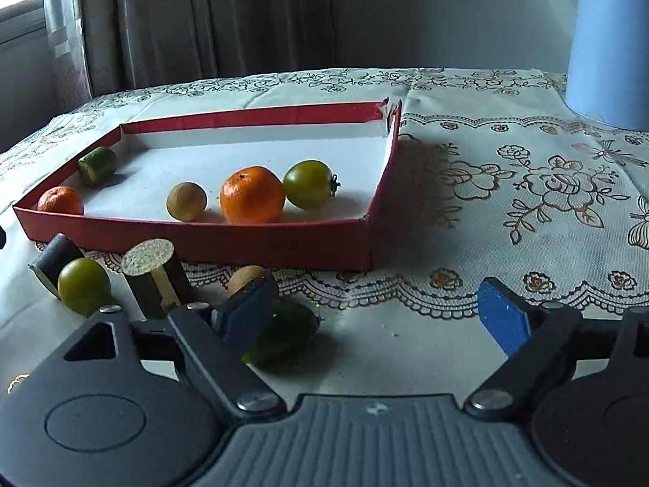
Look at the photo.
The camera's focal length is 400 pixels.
> Turning the picture 90 degrees clockwise into portrait, which half would hold the pale blue jug, the bottom or top? Answer in JSON.
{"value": "bottom"}
> Splitting the picture with one vertical line so the round brown fruit at (188, 199) and the pale blue jug land on different sides, which side gets the round brown fruit at (188, 199): right or left? Answer in JSON.
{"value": "left"}
> An arm moving in from the image's right side grabs the first object it reaches horizontally. Which is it, the round brown fruit at (188, 199) or the green fruit at (309, 182)? Answer in JSON.
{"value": "the green fruit"}
